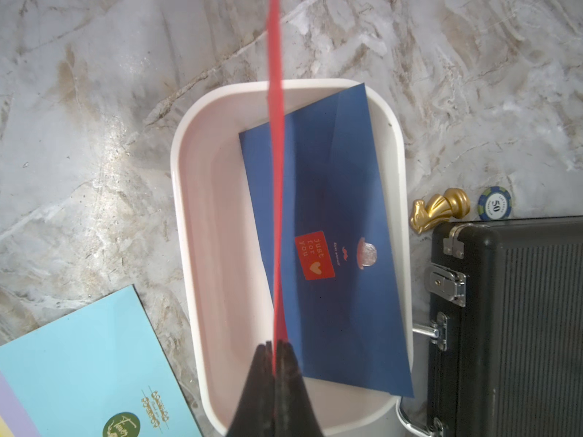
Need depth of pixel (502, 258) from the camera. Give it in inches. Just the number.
8.4
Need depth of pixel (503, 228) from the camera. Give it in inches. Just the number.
8.6
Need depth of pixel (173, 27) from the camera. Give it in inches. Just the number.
8.0
